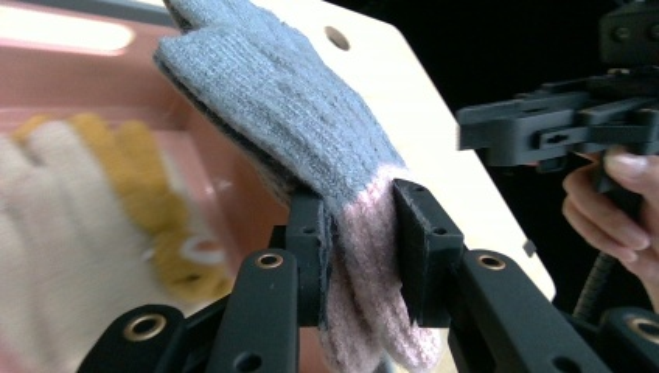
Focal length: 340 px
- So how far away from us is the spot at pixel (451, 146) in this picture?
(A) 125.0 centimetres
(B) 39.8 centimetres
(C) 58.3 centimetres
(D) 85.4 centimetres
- (C)
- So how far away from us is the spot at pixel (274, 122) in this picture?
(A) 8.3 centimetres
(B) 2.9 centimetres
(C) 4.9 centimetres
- (A)
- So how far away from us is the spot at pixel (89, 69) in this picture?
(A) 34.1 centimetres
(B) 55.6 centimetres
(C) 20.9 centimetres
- (C)
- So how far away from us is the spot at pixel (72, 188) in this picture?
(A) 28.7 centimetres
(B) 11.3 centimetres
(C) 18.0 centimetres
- (C)
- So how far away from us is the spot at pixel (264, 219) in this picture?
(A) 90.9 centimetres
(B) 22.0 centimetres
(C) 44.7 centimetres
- (B)
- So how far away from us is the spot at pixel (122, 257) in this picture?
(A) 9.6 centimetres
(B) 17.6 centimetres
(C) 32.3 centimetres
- (B)
